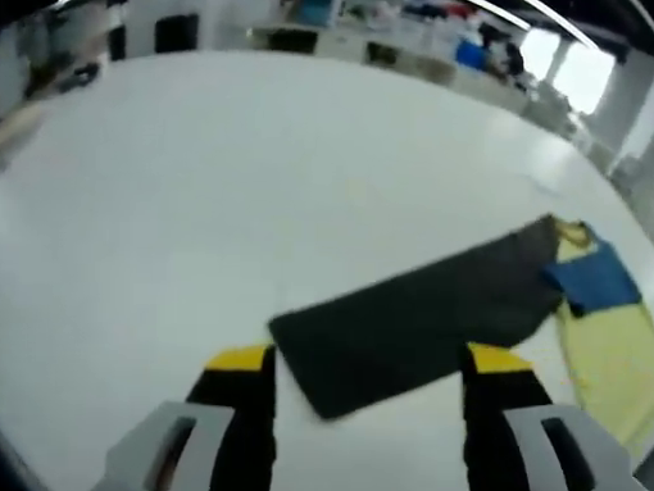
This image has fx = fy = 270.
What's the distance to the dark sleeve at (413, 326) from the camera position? The dark sleeve at (413, 326) sits 212 mm from the camera.
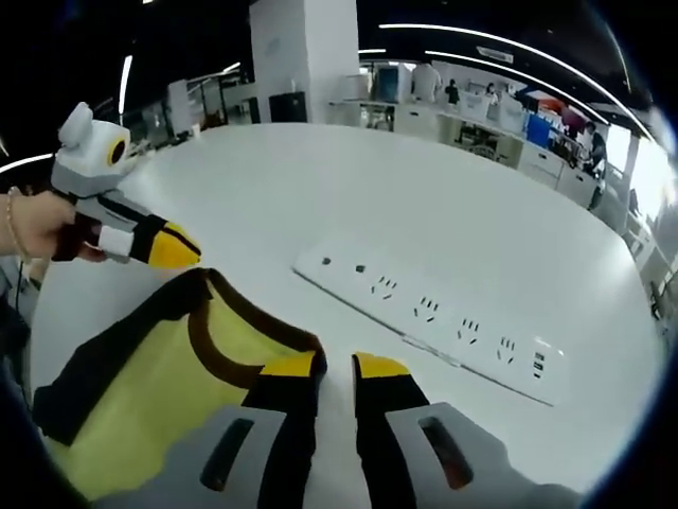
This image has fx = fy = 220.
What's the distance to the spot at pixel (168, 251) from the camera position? The spot at pixel (168, 251) sits 155 mm from the camera.
